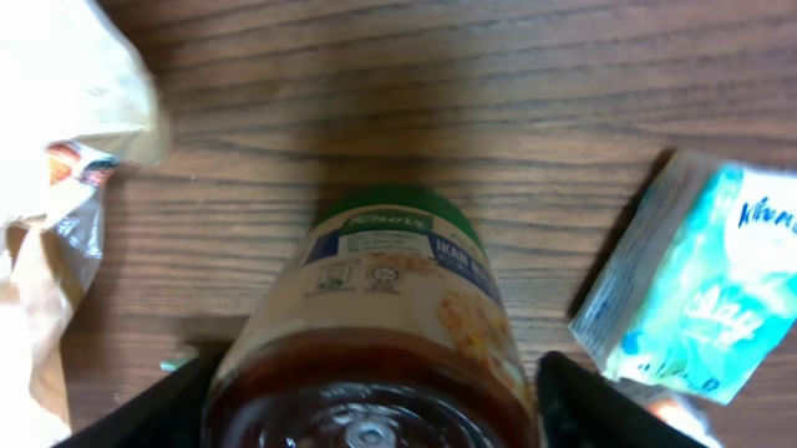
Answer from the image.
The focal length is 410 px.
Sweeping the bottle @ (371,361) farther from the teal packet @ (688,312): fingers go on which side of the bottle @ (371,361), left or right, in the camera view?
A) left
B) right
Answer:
B)
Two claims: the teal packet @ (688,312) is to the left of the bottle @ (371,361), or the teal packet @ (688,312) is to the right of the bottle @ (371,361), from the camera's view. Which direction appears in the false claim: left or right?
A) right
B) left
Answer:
B)
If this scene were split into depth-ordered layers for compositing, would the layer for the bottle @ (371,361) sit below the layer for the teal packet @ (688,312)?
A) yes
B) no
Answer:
B)
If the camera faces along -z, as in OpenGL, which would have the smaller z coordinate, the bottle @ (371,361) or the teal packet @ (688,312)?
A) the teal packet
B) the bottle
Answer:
A)
